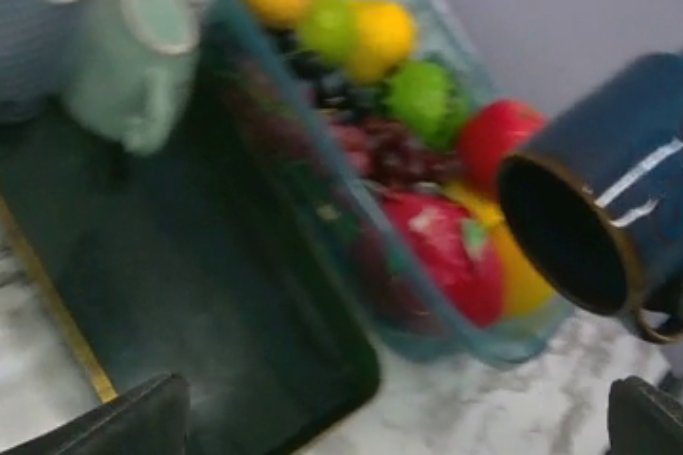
[request] Which is horizontally closer to the image's left edge, the pale green mug at 137,44 or the blue mug at 619,197?
[reply] the pale green mug
[request] Starting a slow downward pan at the top of the picture, which would a viewer see before the other: the blue mug at 619,197 or the pale green mug at 137,44?
[reply] the pale green mug
[request] To stop the blue mug at 619,197 from being pushed sideways into the pale green mug at 137,44, which side of the blue mug at 619,197 should a stopper go on, right or left, as the camera sees it?
[reply] left
[request] If both were the same real size, which would look bigger in the photo: the pale green mug at 137,44 or the blue mug at 619,197?
[reply] the blue mug
